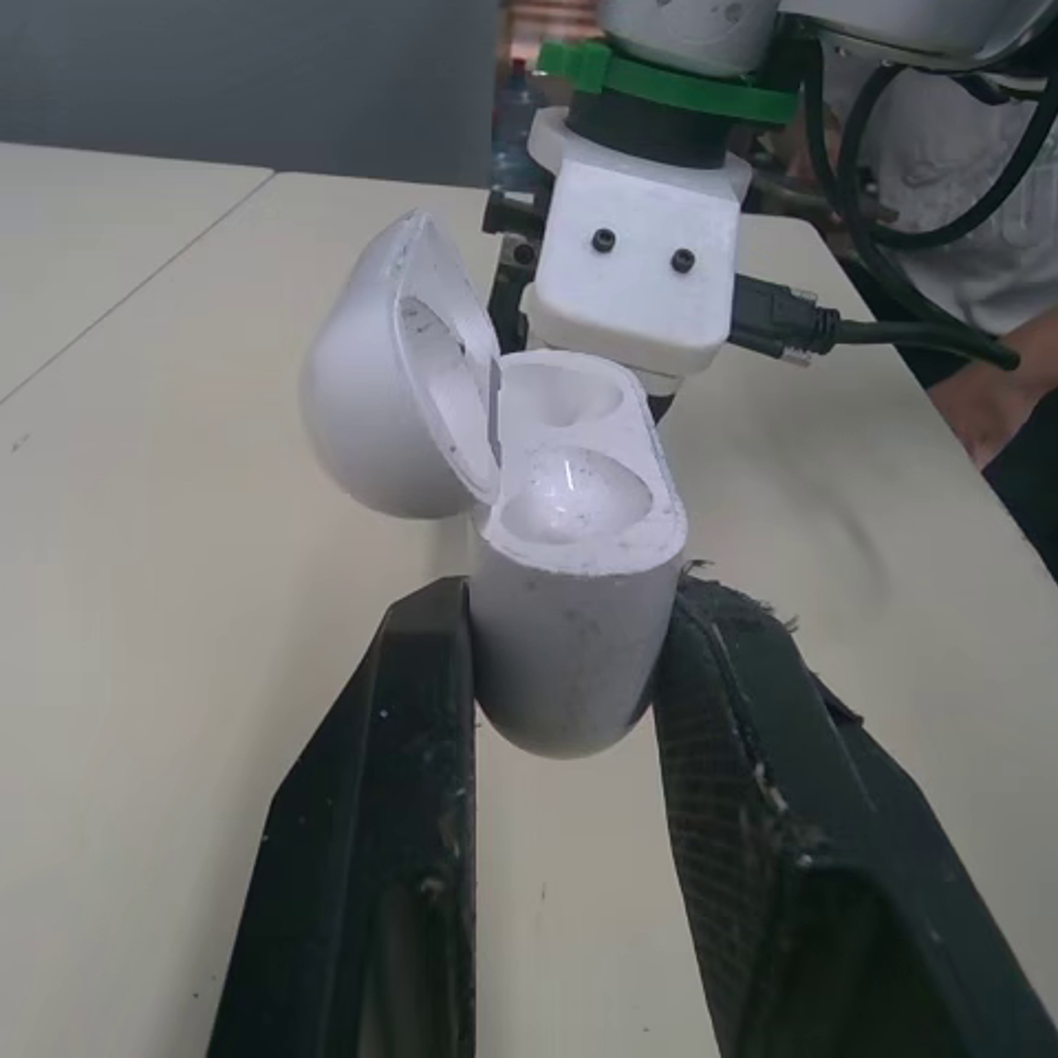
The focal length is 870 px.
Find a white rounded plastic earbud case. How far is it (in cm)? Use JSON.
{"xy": [430, 424], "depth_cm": 7.8}
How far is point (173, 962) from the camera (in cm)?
17.4
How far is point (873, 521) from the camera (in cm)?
32.2
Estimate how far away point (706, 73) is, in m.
0.204
